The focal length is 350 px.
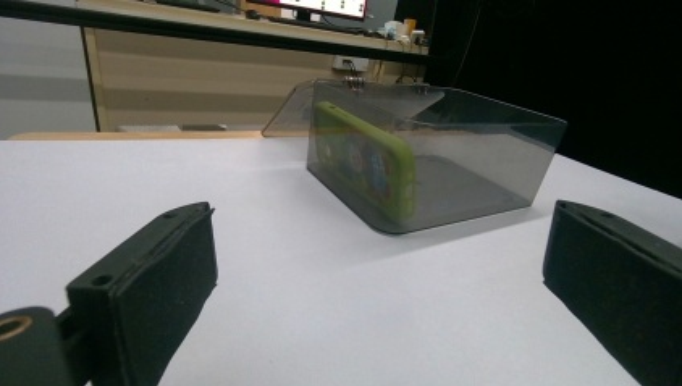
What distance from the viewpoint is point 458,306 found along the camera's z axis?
229mm

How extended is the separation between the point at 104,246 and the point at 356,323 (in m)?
0.17

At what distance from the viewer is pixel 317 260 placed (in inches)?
9.87

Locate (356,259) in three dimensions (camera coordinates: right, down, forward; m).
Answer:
(0.011, 0.049, 0.259)

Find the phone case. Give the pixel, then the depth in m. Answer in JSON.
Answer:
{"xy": [366, 165], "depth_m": 0.299}

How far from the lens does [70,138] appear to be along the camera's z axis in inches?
17.01

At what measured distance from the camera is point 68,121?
120.1 cm

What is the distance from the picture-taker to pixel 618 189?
1.654 feet

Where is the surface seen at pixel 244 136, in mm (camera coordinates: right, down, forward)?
(-146, -86, 533)

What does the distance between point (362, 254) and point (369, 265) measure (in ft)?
0.04

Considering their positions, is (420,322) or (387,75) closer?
(420,322)

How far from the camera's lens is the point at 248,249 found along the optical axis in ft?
0.82

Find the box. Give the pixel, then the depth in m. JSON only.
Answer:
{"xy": [435, 159], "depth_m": 0.277}

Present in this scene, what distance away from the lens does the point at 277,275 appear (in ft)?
0.75

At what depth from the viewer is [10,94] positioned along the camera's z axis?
1.10m

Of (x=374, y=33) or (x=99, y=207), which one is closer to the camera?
(x=99, y=207)

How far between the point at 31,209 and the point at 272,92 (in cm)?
136.1

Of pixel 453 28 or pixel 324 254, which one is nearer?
pixel 324 254

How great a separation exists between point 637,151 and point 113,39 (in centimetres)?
179.3
